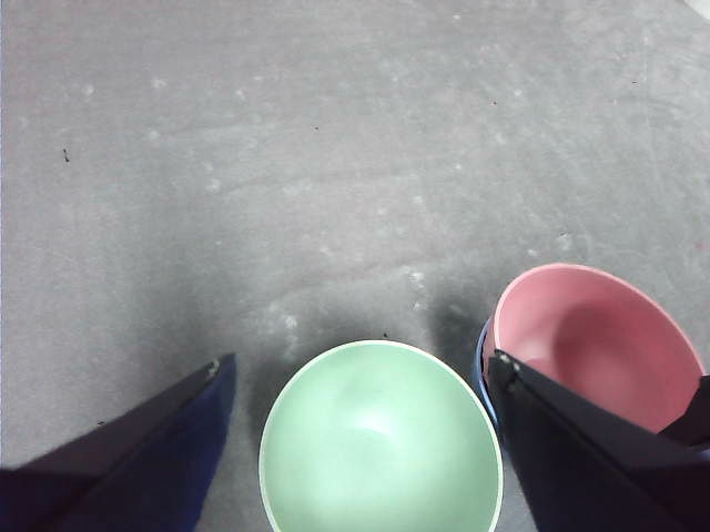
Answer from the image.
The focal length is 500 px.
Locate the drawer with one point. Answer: not visible
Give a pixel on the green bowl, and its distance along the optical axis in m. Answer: (377, 443), 0.38 meters
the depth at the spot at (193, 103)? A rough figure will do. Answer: 0.53 meters
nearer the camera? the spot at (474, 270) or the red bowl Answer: the red bowl
